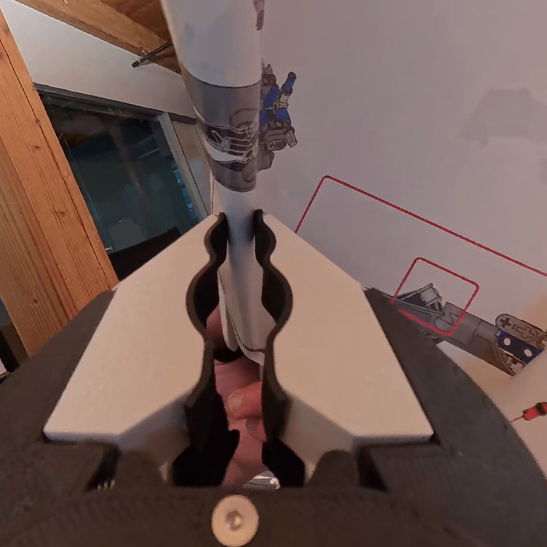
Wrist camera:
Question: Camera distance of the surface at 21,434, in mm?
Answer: That's 61mm.

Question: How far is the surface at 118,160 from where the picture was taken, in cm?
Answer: 354.7cm.

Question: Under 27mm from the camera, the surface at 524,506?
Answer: nope

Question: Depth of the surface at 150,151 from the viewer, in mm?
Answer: I'd estimate 4111mm.

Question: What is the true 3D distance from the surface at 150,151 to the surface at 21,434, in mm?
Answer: It comes to 4485mm.

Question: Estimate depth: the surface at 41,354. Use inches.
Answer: I'd say 2.9in.

